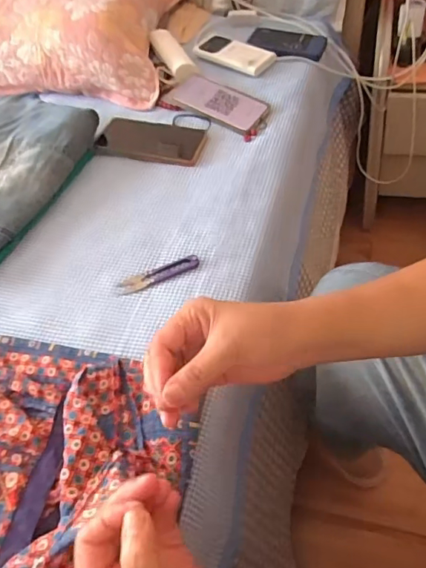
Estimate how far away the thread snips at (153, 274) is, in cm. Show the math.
Edge pixels: (117, 292), (200, 260)
Physical size across the line of sight ≈ 11.0 cm
Size in pixels = √((200 − 117)² + (292 − 260)²) = 89 px
Focal length ≈ 490 px
Depth = focal length × physical size / size in pixels = 490 × 11.0 / 89 = 60.6 cm
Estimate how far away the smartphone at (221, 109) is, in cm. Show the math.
Edge pixels: (172, 85), (265, 121)
Physical size across the line of sight ≈ 16.6 cm
Size in pixels = √((265 − 172)² + (121 − 85)²) = 100 px
Depth = focal length × physical size / size in pixels = 490 × 16.6 / 100 = 81.3 cm
